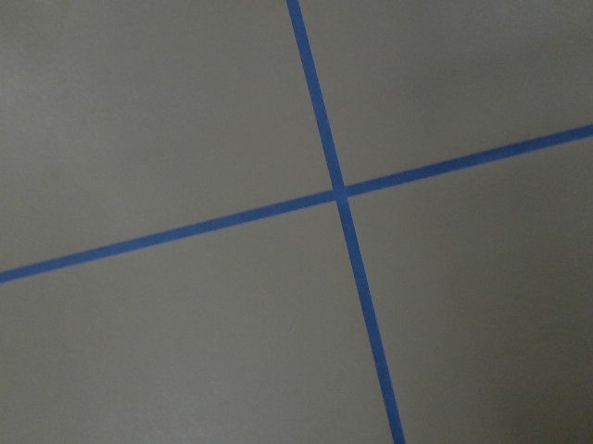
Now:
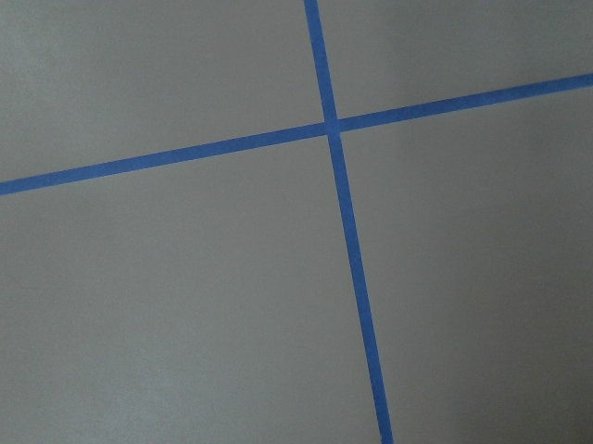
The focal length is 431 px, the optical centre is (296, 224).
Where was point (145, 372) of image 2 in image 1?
[183, 423]
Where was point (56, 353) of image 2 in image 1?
[104, 408]
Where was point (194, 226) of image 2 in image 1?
[220, 288]
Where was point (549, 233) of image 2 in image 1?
[553, 279]
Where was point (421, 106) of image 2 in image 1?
[420, 169]
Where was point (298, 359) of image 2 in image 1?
[321, 407]
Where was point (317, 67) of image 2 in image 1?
[322, 140]
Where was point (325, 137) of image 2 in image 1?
[333, 203]
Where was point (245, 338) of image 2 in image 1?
[271, 389]
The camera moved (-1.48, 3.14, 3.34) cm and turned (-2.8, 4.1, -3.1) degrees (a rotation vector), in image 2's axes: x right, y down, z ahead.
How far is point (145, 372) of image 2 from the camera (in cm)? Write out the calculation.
In image 1: (183, 423)
Lens distortion: small
With the camera's turn undone = (183, 423) rotated by (2.8, -4.1, 3.1) degrees = (142, 395)
Disparity in y = 395 - 372 = 23 px
Pixels from centre = 395 - 224 = 171 px
Depth = (focal length * move down - pixels from centre * move ahead) / disparity = (431 * 3.14 - 171 * 3.34) / 23 = (1353.34 - 571.14) / 23 = 782.2 / 23 = 34.0 cm
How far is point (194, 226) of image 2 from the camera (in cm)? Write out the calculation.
In image 1: (220, 288)
Lens distortion: small
With the camera's turn undone = (220, 288) rotated by (2.8, -4.1, 3.1) degrees = (185, 262)
Disparity in y = 262 - 226 = 36 px
Pixels from centre = 262 - 224 = 38 px
Depth = (focal length * move down - pixels from centre * move ahead) / disparity = (431 * 3.14 - 38 * 3.34) / 36 = (1353.34 - 126.92) / 36 = 1226.42 / 36 = 34.1 cm
